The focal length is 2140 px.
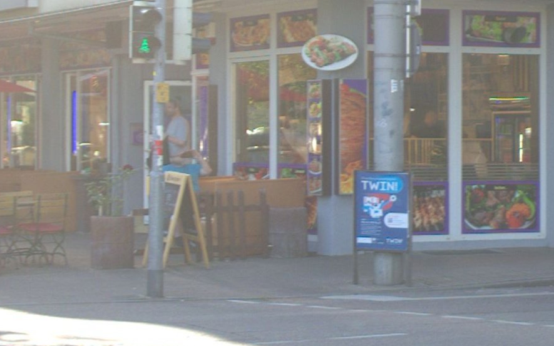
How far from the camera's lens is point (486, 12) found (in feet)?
88.4

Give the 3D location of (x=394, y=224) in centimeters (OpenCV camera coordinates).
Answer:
(129, 57, 2357)

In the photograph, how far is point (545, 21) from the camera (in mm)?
27391

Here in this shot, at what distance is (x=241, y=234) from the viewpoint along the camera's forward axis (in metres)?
25.8

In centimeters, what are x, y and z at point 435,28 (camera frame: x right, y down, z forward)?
(197, -179, 2667)

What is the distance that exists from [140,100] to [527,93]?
625cm

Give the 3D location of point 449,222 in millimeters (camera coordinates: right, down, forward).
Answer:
(2157, 615, 26781)

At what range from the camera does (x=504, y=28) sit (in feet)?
89.0

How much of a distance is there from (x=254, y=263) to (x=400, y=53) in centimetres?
320

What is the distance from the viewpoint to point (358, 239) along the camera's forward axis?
2614cm

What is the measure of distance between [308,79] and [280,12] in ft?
6.24

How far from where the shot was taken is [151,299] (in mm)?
22428

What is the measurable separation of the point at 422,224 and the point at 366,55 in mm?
3144

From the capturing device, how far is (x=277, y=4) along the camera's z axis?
2750 cm

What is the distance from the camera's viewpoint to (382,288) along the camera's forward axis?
23.5 meters

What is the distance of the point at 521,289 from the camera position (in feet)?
77.8
